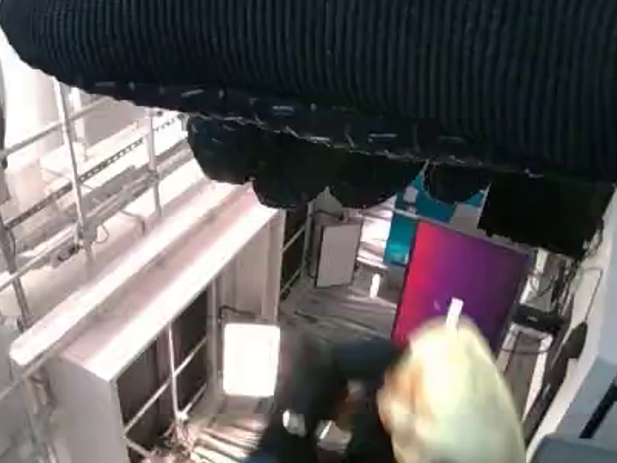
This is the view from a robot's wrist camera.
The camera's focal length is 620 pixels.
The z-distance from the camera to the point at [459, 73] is 78 mm.
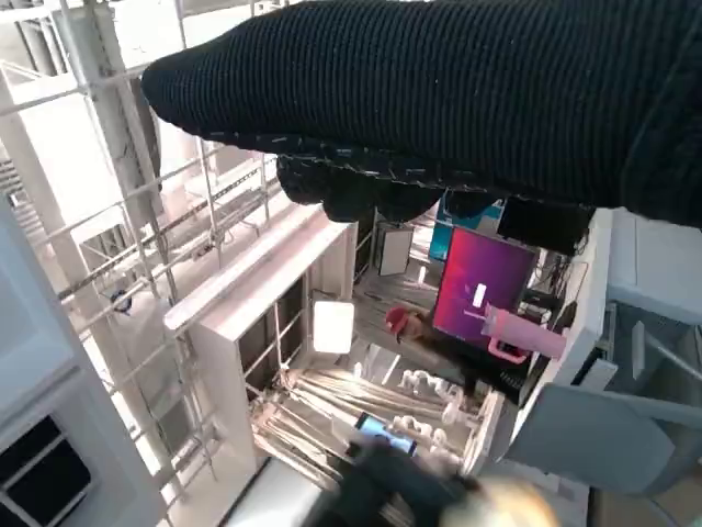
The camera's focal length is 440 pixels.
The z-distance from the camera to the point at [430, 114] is 65 mm.
